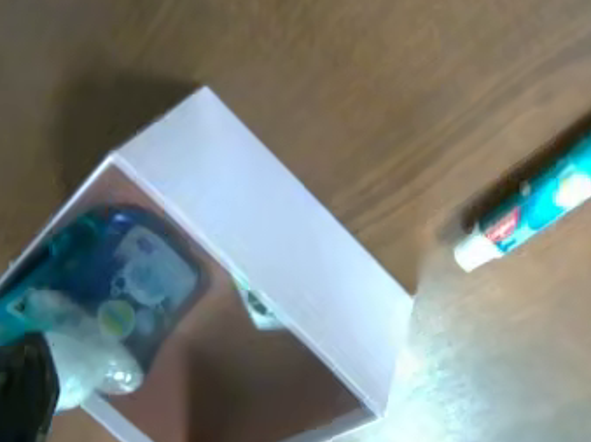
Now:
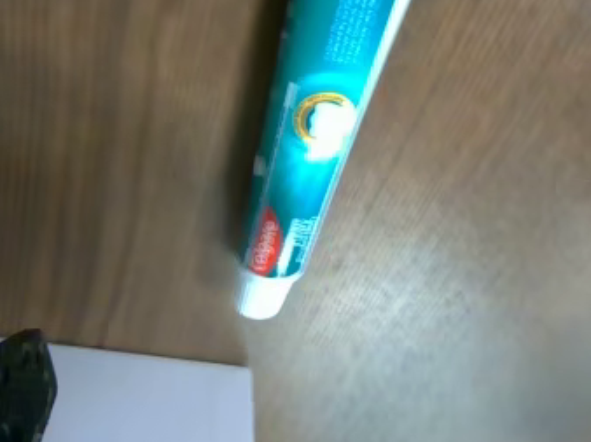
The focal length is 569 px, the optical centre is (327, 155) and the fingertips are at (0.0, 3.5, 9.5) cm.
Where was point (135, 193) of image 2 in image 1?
[448, 168]
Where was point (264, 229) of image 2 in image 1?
[508, 221]
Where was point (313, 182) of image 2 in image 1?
[544, 215]
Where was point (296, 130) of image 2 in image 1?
[559, 183]
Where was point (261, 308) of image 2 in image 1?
[467, 259]
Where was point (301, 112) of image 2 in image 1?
[567, 176]
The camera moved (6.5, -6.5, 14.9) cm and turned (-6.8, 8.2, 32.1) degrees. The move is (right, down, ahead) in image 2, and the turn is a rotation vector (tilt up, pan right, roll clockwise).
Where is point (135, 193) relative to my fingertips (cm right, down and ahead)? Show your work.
Match in image 1: (448, 168)
Lens distortion: small
Corrected for the turn = (448, 168) rotated by (6.8, -8.2, -32.1) degrees = (340, 60)
Disparity in x = 340 - 135 = 205 px
Pixels from centre = 340 - 327 = 13 px
Depth = (focal length × move right - pixels from centre × move ahead) / disparity = (569 × 6.5 - 13 × 14.9) / 205 = (3698.5 - 193.7) / 205 = 3504.8 / 205 = 17.1 cm
Right of the camera = (x - centre x) × depth / focal length = (135 - 327) × 17.1 / 569 = -5.8 cm
Down from the camera = (y - centre y) × depth / focal length = (193 - 155) × 17.1 / 569 = 1.1 cm
From the fingertips = (right, down, depth) - fingertips = (-5.8, 1.1, 17.1) - (0.0, 3.5, 9.5) = (-5.8, -2.4, 7.6) cm
Would the fingertips close on that exact spot? no
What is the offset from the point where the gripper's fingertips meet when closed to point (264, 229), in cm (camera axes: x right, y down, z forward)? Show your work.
Match in image 1: (508, 221)
Lens distortion: small
Corrected for the turn = (508, 221) rotated by (6.8, -8.2, -32.1) degrees = (415, 75)
Disparity in y = 75 - 229 = -154 px
Pixels from centre = 75 - 155 = -80 px
Depth = (focal length × move down - pixels from centre × move ahead) / disparity = (569 × (-6.5) - (-80) × 14.9) / (-154) = (-3698.5 - (-1192)) / (-154) = -2506.5 / (-154) = 16.3 cm
Right of the camera = (x - centre x) × depth / focal length = (264 - 327) × 16.3 / 569 = -1.8 cm
Down from the camera = (y - centre y) × depth / focal length = (229 - 155) × 16.3 / 569 = 2.1 cm
From the fingertips = (right, down, depth) - fingertips = (-1.8, 2.1, 16.3) - (0.0, 3.5, 9.5) = (-1.8, -1.4, 6.8) cm
Would the fingertips close on that exact spot? no
